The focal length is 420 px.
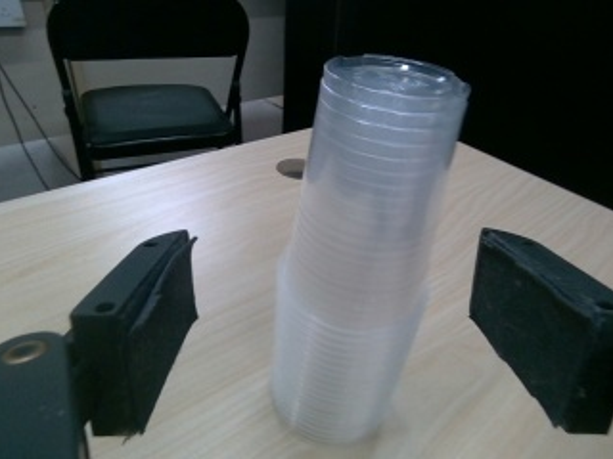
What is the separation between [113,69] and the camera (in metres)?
1.301

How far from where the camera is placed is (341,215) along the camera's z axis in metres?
0.153

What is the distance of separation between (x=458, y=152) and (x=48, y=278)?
490mm

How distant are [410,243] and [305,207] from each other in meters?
0.044

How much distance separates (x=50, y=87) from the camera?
123.2cm

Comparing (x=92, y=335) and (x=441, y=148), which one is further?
(x=441, y=148)

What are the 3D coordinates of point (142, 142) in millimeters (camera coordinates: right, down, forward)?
(-409, -218, 1024)

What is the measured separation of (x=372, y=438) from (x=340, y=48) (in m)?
1.426

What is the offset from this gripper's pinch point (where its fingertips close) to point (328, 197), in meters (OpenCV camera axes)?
(0.002, -0.019, 0.040)

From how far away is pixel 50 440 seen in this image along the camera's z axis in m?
0.045

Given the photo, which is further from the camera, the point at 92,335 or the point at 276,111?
the point at 276,111

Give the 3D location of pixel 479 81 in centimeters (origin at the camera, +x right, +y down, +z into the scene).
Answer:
(43.3, -37.2, 105.0)

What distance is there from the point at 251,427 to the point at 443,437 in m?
0.109

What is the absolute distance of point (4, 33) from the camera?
1.094 metres

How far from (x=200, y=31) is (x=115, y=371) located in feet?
3.372

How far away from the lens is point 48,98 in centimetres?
124.2

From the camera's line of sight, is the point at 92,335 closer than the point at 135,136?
Yes

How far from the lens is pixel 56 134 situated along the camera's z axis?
1.310 meters

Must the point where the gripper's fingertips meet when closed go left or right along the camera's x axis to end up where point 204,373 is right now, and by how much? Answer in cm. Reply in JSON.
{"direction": "left", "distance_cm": 6.9}

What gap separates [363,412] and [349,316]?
0.072 metres

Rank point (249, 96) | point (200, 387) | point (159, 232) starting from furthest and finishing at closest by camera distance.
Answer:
point (249, 96) > point (159, 232) > point (200, 387)

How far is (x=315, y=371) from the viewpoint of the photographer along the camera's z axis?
0.637ft

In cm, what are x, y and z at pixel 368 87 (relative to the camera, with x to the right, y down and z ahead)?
(1.9, -4.5, 13.1)

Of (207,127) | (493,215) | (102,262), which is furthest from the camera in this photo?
(207,127)

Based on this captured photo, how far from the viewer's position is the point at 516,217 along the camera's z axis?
43.8cm

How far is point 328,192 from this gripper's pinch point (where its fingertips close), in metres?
0.044

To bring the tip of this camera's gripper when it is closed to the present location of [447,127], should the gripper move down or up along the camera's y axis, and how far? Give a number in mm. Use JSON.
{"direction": "up", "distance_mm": 42}
